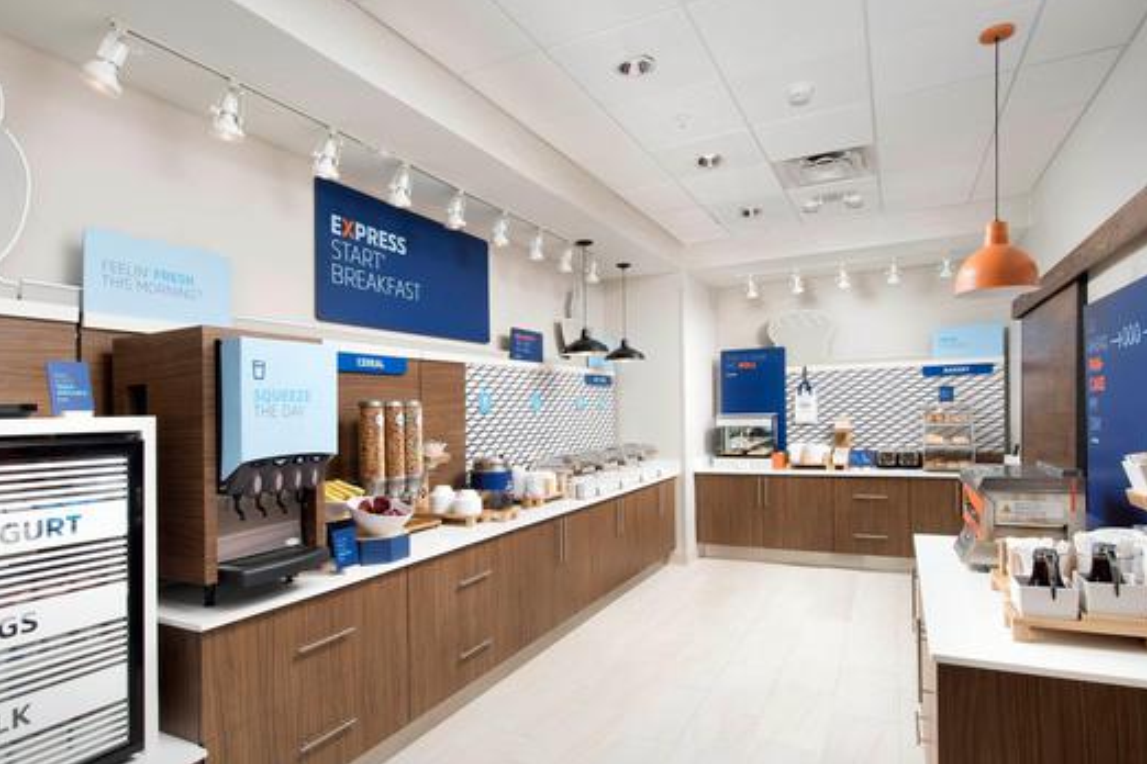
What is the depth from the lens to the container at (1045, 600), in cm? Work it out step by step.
Edges: (1010, 595), (1079, 606)
Actual size parallel to the image plane ≈ 20.0 cm
Size in the image = √((1079 − 1010)² + (606 − 595)²) = 70 px
Focal length ≈ 600 px
Distance = focal length × actual size ÷ size in the image = 600 × 20.0 ÷ 70 = 171.4 cm
